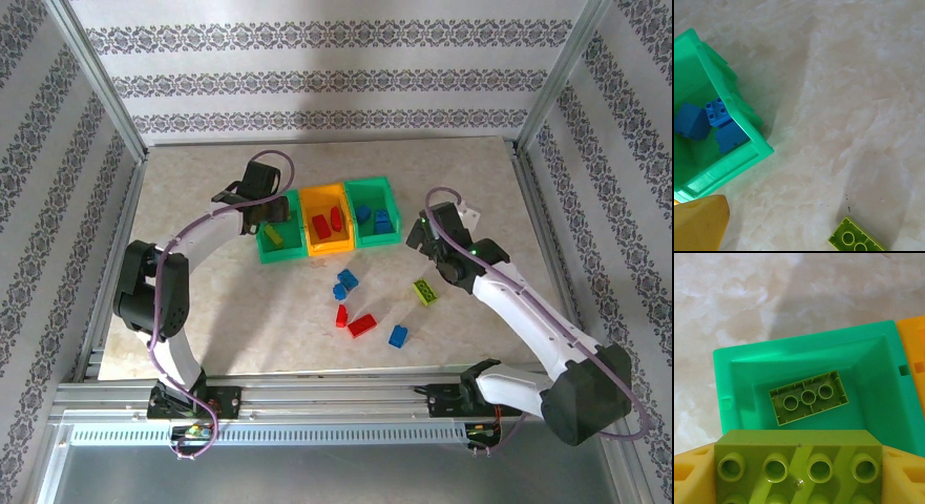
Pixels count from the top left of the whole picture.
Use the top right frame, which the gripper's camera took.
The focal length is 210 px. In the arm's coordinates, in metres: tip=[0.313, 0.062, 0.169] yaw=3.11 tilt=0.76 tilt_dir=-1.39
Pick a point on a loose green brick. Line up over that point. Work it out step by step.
Loose green brick: pixel (856, 241)
Where the gripper would land: (855, 195)
Error right in the image ≈ 0.000 m
Error up in the image ≈ -0.046 m
Image right, in the arm's axes = (cos(yaw), sin(yaw)) = (cos(3.11), sin(3.11)) = (-1.000, 0.032)
Image up, in the arm's axes = (-sin(yaw), cos(yaw)) = (-0.032, -1.000)
Move = error right × image right + error up × image up = 0.000 × (-1.000, 0.032) + (-0.046) × (-0.032, -1.000) = (0.001, 0.046) m
Goal = tip + move = (0.313, 0.062) + (0.001, 0.046) = (0.314, 0.108) m
Distance to move = √(0.001² + 0.046²) = 0.046 m
Lined up already (within 0.02 m)? 0.046 ≥ 0.02, so no
